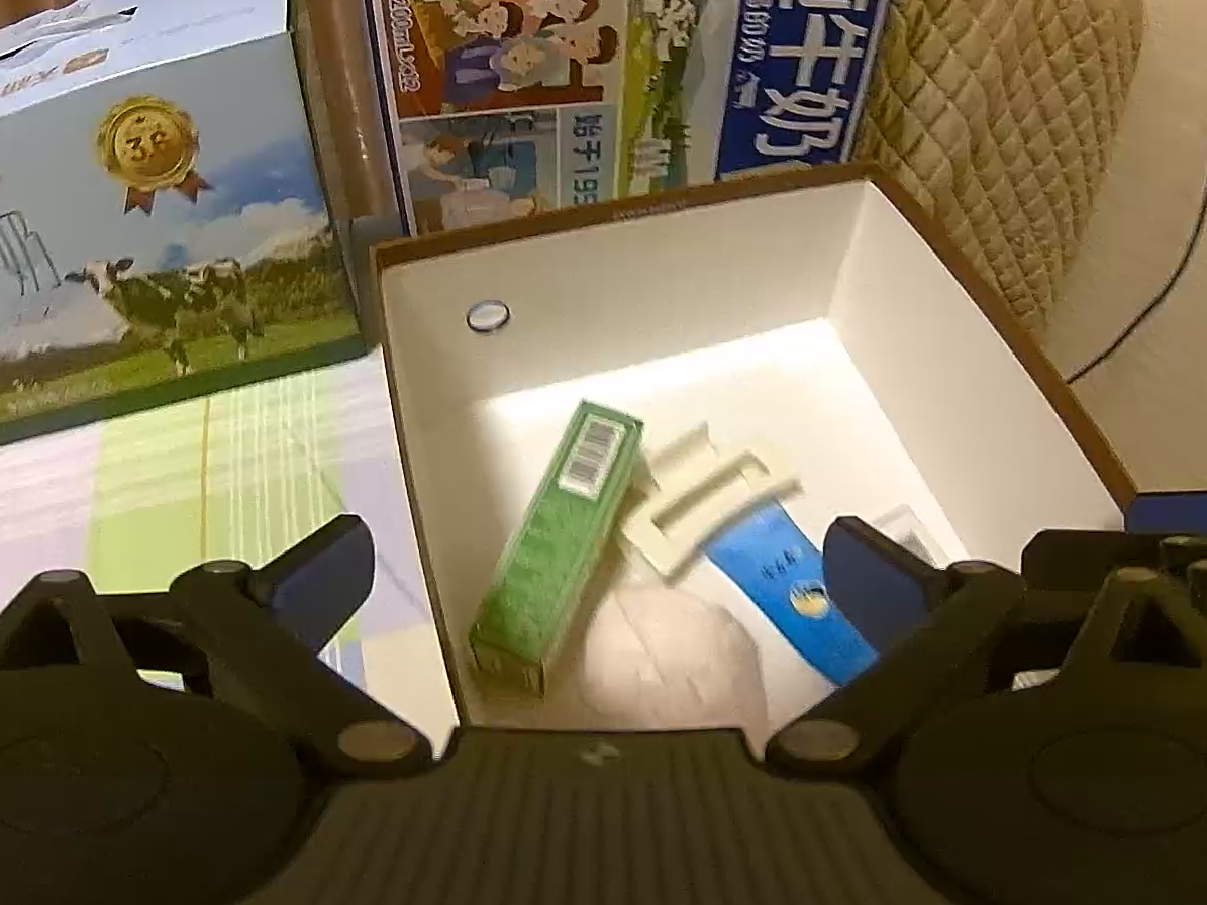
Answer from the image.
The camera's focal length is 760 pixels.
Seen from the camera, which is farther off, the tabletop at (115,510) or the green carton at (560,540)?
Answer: tabletop
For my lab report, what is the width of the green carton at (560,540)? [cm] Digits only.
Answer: 3.2
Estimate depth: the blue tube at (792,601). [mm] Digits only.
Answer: 313
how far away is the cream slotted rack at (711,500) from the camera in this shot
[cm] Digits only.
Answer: 32.7
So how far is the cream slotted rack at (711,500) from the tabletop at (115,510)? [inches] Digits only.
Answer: 12.1
